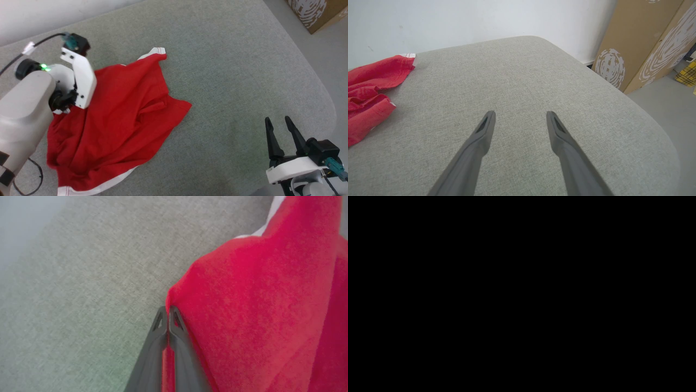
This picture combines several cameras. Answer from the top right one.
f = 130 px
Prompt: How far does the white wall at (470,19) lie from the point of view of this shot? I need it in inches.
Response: 18.9 inches

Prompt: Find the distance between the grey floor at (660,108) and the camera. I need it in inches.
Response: 26.0 inches

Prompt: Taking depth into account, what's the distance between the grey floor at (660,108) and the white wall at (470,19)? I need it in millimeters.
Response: 981 millimeters

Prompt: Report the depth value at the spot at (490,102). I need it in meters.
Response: 0.207 meters

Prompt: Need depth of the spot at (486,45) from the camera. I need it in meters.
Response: 0.370 meters

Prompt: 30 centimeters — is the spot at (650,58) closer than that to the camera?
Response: no

